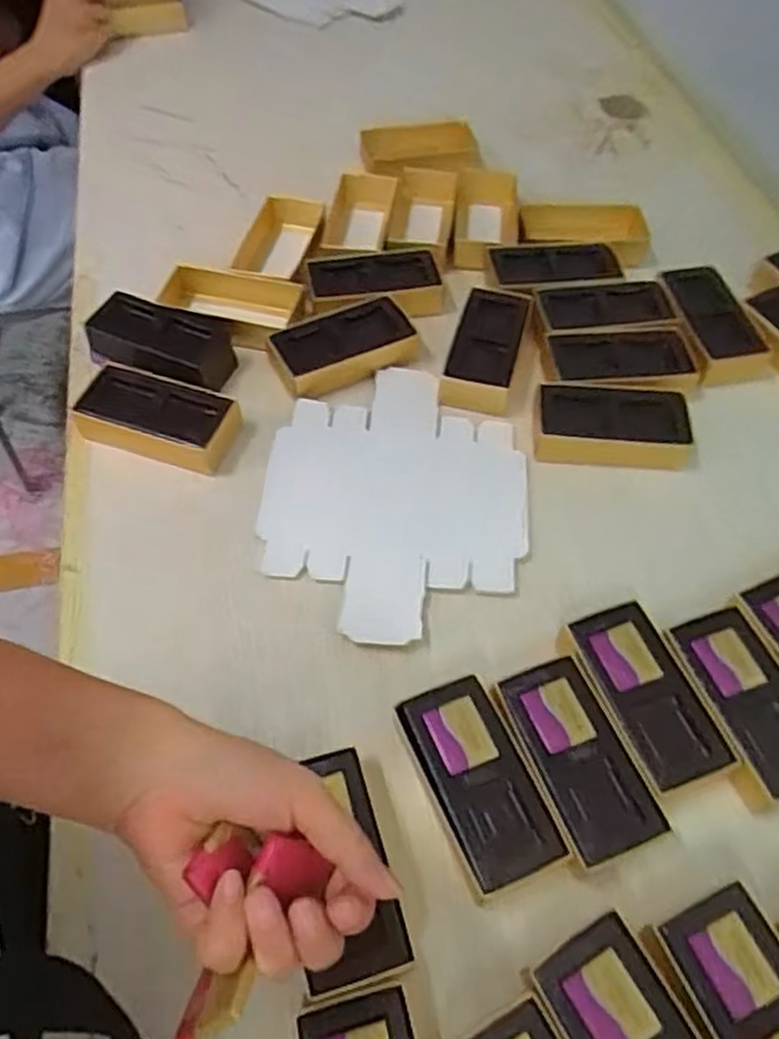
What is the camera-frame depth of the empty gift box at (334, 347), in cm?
63.3
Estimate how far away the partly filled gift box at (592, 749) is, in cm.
44.9
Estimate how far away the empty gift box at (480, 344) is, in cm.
62.6
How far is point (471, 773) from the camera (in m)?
0.420
